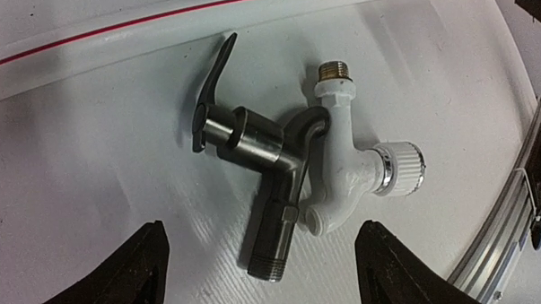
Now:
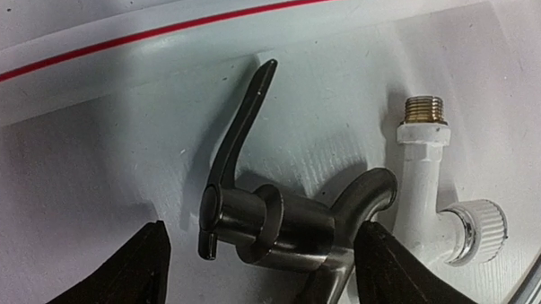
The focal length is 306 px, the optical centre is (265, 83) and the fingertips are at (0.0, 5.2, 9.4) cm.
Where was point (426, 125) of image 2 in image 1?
[333, 80]
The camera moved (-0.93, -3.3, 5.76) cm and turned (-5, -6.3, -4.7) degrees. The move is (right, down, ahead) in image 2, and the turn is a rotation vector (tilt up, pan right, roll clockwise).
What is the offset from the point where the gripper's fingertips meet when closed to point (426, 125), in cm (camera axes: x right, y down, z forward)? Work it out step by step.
Match in image 1: (333, 80)
Lens distortion: noticeable, but triangulation still works here
With the camera's turn undone = (333, 80) rotated by (5, 6.3, 4.7) degrees = (371, 60)
Disparity in y = 60 - 125 = -65 px
Pixels from centre = 60 - 83 = -23 px
Depth = (focal length * move down - pixels from centre * move ahead) / disparity = (306 * (-3.3) - (-23) * 5.76) / (-65) = (-1009.8 - (-132.48)) / (-65) = -877.32 / (-65) = 13.5 cm
Right of the camera ~ 7.9 cm
Down from the camera ~ 2.1 cm
From the fingertips = (right, down, depth) - fingertips = (7.9, 2.1, 13.5) - (0.0, 5.2, 9.4) = (7.9, -3.1, 4.1) cm
Would the fingertips close on that exact spot? no
